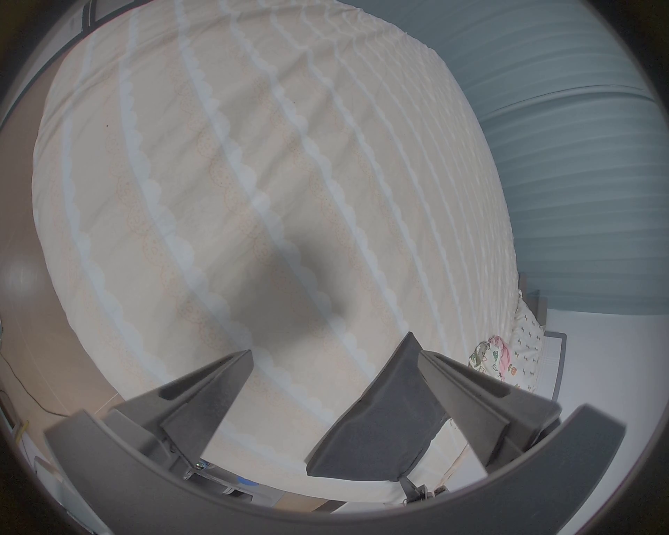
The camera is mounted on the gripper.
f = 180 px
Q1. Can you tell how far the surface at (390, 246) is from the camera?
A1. Approx. 22.3 centimetres

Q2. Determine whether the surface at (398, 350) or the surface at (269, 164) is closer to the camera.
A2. The surface at (269, 164)

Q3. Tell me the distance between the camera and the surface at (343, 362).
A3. Approx. 18.8 centimetres

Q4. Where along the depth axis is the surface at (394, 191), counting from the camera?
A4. Approx. 22.9 centimetres

